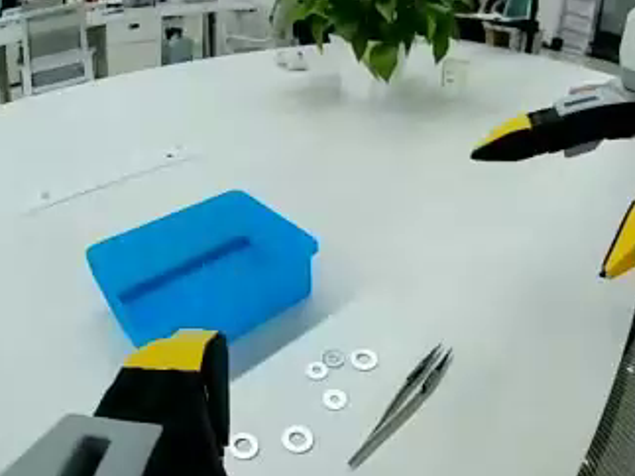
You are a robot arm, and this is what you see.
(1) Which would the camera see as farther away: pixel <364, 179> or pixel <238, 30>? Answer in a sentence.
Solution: When pixel <364, 179> and pixel <238, 30> are compared by camera distance, the farther is pixel <238, 30>.
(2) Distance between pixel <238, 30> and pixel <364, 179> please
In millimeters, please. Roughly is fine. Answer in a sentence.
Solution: distance from pixel <238, 30> to pixel <364, 179> is roughly 2799 millimetres
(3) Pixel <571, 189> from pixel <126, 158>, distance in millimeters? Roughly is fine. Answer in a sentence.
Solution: The estimated distance from pixel <126, 158> to pixel <571, 189> is 652 millimetres.
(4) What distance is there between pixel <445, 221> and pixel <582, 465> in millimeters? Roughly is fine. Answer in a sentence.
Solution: distance from pixel <445, 221> to pixel <582, 465> is roughly 305 millimetres
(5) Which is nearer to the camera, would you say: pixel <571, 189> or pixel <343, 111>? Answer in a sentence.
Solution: Between pixel <571, 189> and pixel <343, 111>, the one more in the foreground is pixel <571, 189>.
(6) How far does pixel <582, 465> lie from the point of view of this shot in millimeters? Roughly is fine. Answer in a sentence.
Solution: Pixel <582, 465> sits 211 millimetres from the camera.
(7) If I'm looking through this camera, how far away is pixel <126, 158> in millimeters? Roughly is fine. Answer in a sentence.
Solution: Seen from the camera, pixel <126, 158> lies at a depth of 570 millimetres.
